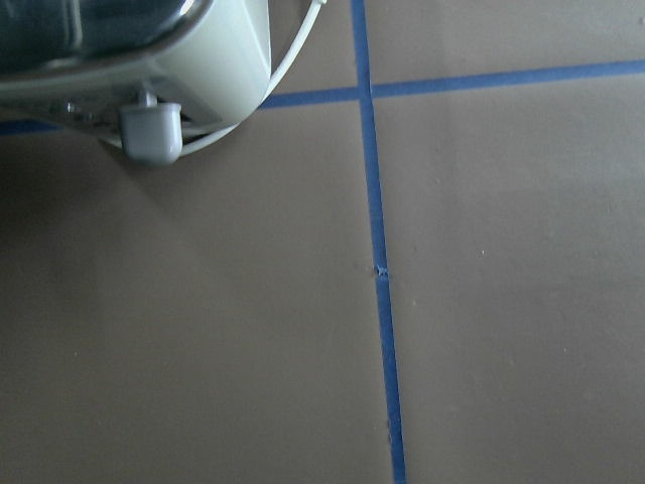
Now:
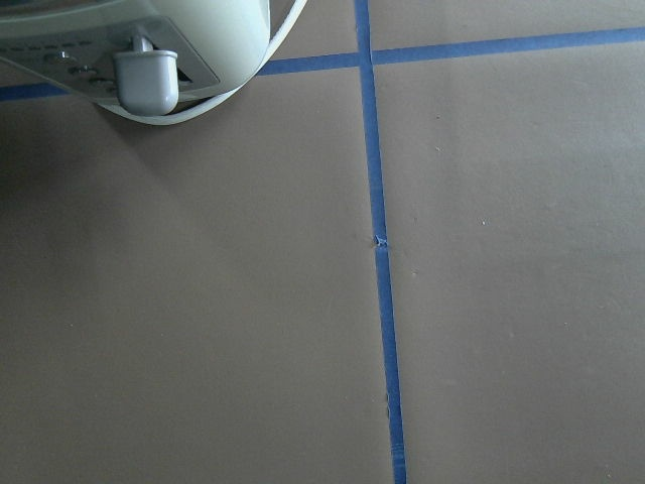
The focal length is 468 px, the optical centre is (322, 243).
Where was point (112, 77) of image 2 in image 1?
[116, 124]
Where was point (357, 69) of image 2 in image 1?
[357, 102]
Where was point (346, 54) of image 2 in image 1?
[346, 88]
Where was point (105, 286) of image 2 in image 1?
[109, 317]
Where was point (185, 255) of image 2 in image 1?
[189, 286]
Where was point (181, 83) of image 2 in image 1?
[185, 124]
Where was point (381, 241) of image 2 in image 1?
[382, 270]
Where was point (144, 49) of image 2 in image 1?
[149, 103]
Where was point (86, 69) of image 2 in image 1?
[90, 117]
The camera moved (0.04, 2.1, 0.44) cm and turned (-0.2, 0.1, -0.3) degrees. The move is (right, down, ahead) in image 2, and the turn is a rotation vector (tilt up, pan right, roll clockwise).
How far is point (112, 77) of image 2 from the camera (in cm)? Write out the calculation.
In image 1: (116, 124)
Lens distortion: small
Without the rotation = (116, 124) rotated by (0.2, -0.1, 0.3) degrees = (115, 121)
Shift in y = 121 - 77 = 44 px
Pixels from centre = 121 - 243 = -122 px
Depth = (focal length × move down - pixels from centre × move ahead) / shift = (468 × 2.1 - (-122) × 0.44) / 44 = (982.8 - (-53.68)) / 44 = 1036.48 / 44 = 23.6 cm
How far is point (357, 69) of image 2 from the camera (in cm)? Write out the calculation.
In image 1: (357, 102)
Lens distortion: small
Without the rotation = (357, 102) rotated by (0.2, -0.1, 0.3) degrees = (357, 100)
Shift in y = 100 - 69 = 31 px
Pixels from centre = 100 - 243 = -143 px
Depth = (focal length × move down - pixels from centre × move ahead) / shift = (468 × 2.1 - (-143) × 0.44) / 31 = (982.8 - (-62.92)) / 31 = 1045.72 / 31 = 33.7 cm
